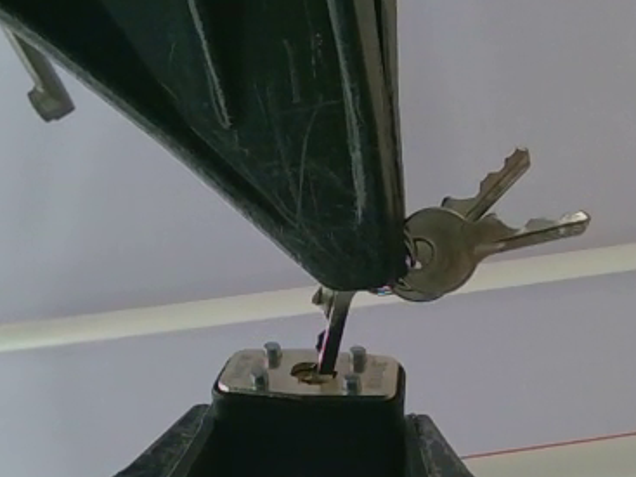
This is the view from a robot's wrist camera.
**Pick the farther one: pixel (x=560, y=47) or pixel (x=208, y=163).**
pixel (x=560, y=47)

**Pick the farther one: pixel (x=224, y=92) or pixel (x=96, y=240).**
pixel (x=96, y=240)

**What's the range from the camera to pixel (x=489, y=370) in mm?**
679 mm

**depth from camera for pixel (x=115, y=165)
Use mm.**
721 mm

**Is pixel (x=30, y=372) nearer than 1600 mm to the camera or not?**
yes

**How far apart, point to point, are pixel (x=96, y=240) and pixel (x=30, y=372) in mm?**
136 mm

**Work out how far pixel (x=489, y=370) is from pixel (x=208, y=163). Use mm.**
598 mm

